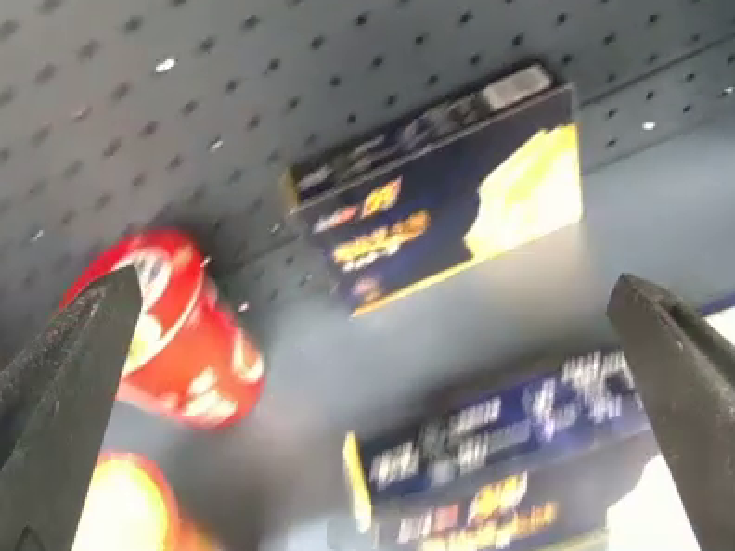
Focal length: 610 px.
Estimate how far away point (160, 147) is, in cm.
33.4
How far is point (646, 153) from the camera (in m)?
0.40
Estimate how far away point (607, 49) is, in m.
0.35
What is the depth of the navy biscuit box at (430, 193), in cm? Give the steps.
True size ≈ 15.9 cm
Edge pixels: (316, 242), (576, 131)
Apparent size = √((576 - 316)² + (242 - 131)²) = 283 px
Distance = focal length × true size / apparent size = 610 × 15.9 / 283 = 34.3 cm
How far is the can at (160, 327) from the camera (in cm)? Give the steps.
True size ≈ 13.1 cm
Edge pixels: (114, 247), (219, 427)
Apparent size = √((219 - 114)² + (427 - 247)²) = 208 px
Distance = focal length × true size / apparent size = 610 × 13.1 / 208 = 38.4 cm
